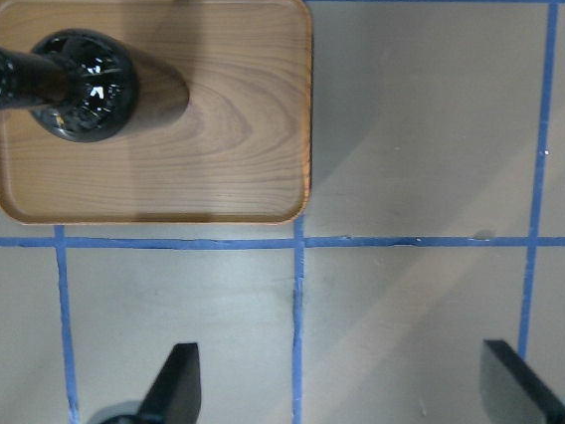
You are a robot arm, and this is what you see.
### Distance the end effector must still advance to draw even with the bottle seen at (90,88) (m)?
Looks like 0.125 m.

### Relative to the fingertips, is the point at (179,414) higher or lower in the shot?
In the shot, the point at (179,414) appears lower than the fingertips.

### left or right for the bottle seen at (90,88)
Left, as far as I can tell.

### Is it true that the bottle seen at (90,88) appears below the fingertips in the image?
No.

